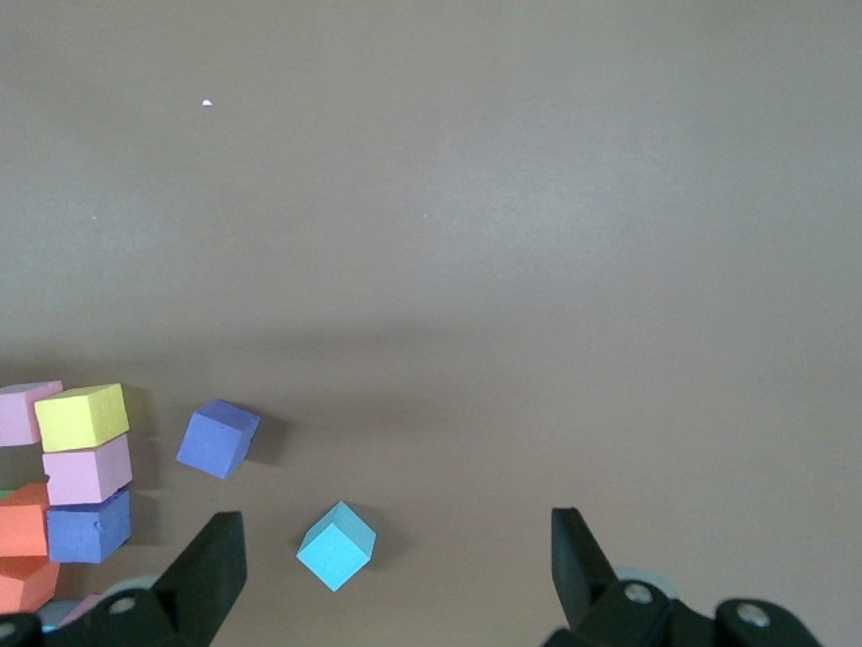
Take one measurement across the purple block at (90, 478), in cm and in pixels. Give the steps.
True size ≈ 5.9 cm
Opposite edges: (84, 451), (96, 502)
Size in the image = √((96 − 84)² + (502 − 451)²) = 52 px
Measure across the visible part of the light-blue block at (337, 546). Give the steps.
True size ≈ 7.8 cm
Opposite edges: (313, 571), (363, 521)
Size in the image = √((363 − 313)² + (571 − 521)²) = 71 px
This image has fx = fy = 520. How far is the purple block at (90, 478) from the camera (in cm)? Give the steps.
Distance from the camera = focal length × true size / size in the image = 520 × 5.9 / 52 = 59.0 cm
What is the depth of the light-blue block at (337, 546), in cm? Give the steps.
Distance from the camera = focal length × true size / size in the image = 520 × 7.8 / 71 = 57.1 cm
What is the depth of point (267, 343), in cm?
61.3
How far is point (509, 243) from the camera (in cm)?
59.1
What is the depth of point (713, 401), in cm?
60.8
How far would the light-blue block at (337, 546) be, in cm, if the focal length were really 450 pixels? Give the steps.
Distance from the camera = focal length × true size / size in the image = 450 × 7.8 / 71 = 49.4 cm
